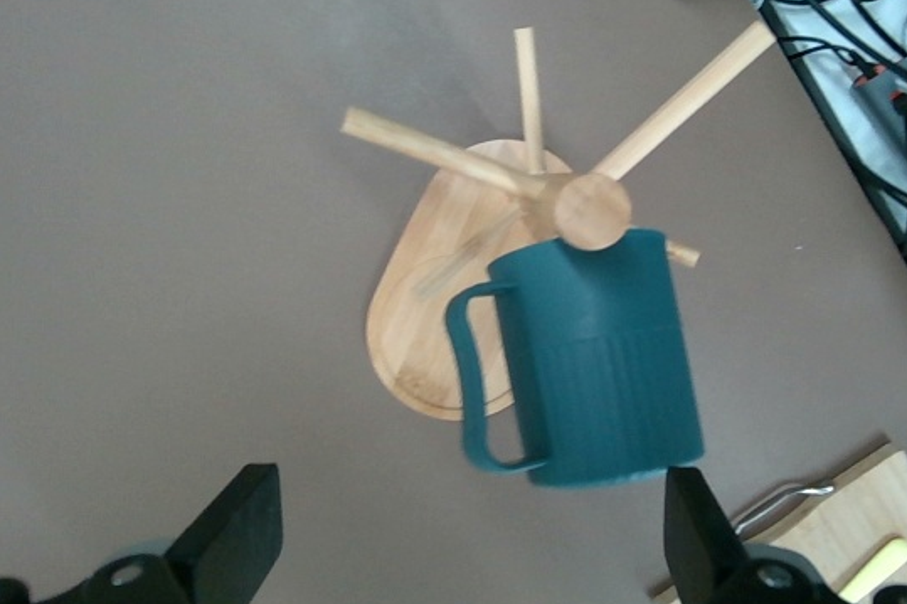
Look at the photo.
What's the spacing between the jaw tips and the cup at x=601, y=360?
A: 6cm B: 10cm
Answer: B: 10cm
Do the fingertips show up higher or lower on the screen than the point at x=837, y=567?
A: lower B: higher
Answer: B: higher
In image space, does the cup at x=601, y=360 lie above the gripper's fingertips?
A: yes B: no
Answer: A: yes
